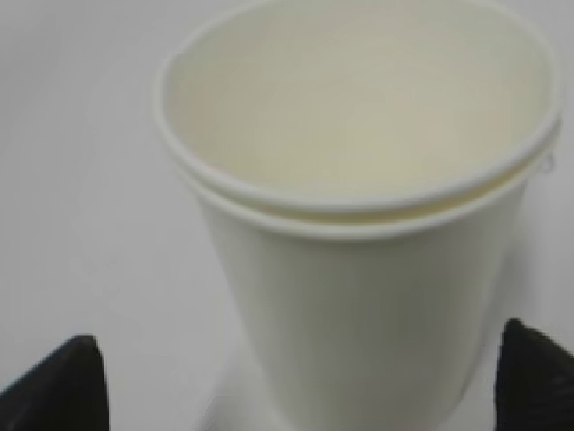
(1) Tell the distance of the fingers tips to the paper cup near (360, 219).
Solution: The distance from the fingertips to the paper cup near (360, 219) is 35 millimeters.
